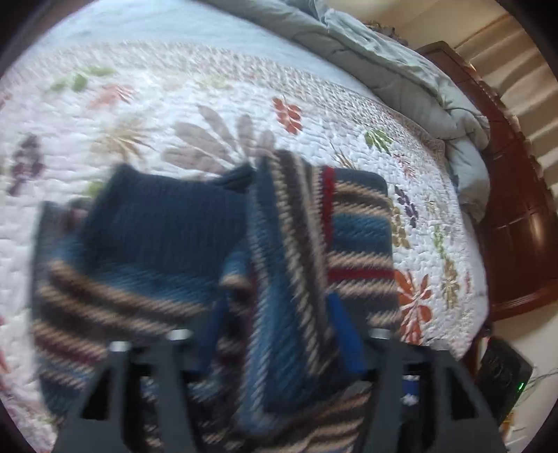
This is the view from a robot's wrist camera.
Question: Point column 159, row 96 from point column 237, row 59, distance? I need it in cm.
Answer: 22.0 cm

Question: Could you estimate how far point column 316, row 90 is from the camera? I need it in cm.
Answer: 38.2 cm

Question: How far would I have to move to get from point column 454, row 255 to point column 199, row 69 in a straight line? I need it in cm.
Answer: 69.5 cm

Question: Can you measure point column 316, row 90 to point column 334, row 113? I need it in cm.
Answer: 7.4 cm

Question: Tell me how far into the scene point column 454, row 255 sits, measured from the camera. I need it in cm.
Answer: 41.5 cm

Question: what is distance of point column 159, row 96 to the camera
I need it in cm.
Answer: 20.5 cm

Question: Less than 67 cm between the lens and point column 306, row 131? (Y/N)
Answer: Y

Question: Point column 199, row 69 is how far from the camera? I need it in cm.
Answer: 26.0 cm

